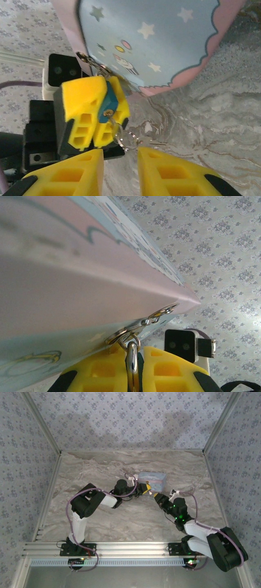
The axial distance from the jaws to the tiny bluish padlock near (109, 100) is 0.038 meters.
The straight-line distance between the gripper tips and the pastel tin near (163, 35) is 0.064 meters.
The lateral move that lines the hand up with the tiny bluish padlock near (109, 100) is 0.007 meters left.
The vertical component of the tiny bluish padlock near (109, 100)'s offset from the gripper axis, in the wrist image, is 0.012 meters up.
